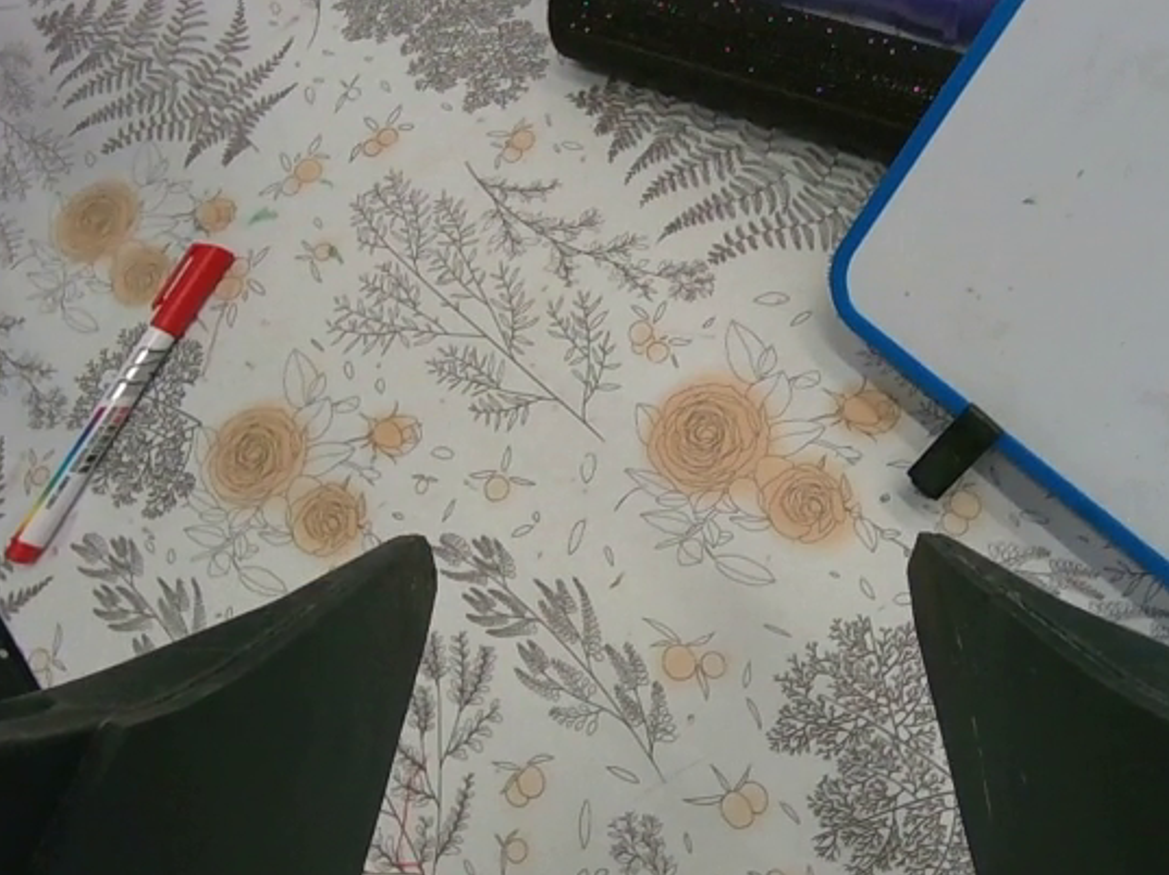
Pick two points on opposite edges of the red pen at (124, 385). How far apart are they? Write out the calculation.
Actual size: about 14.2 cm
Opposite edges: (11, 559), (216, 246)
Size in the image = sqrt((216 - 11)^2 + (559 - 246)^2) = 374 px
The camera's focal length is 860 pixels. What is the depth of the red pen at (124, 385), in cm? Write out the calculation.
Depth = focal length * actual size / size in the image = 860 * 14.2 / 374 = 32.7 cm
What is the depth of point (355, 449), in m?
0.316
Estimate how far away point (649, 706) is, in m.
0.273
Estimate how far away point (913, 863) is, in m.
0.248
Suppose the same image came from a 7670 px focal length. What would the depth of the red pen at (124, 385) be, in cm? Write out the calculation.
Depth = focal length * actual size / size in the image = 7670 * 14.2 / 374 = 291.2 cm
